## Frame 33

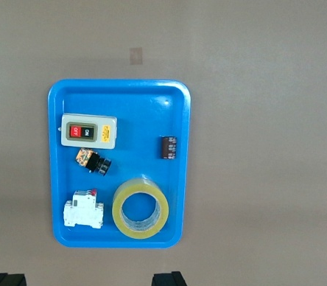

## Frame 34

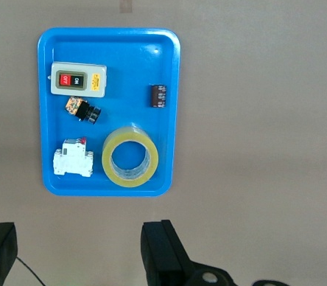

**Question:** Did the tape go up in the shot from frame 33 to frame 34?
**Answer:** yes

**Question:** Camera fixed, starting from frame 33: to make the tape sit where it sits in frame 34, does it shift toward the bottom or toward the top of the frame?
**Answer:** toward the top

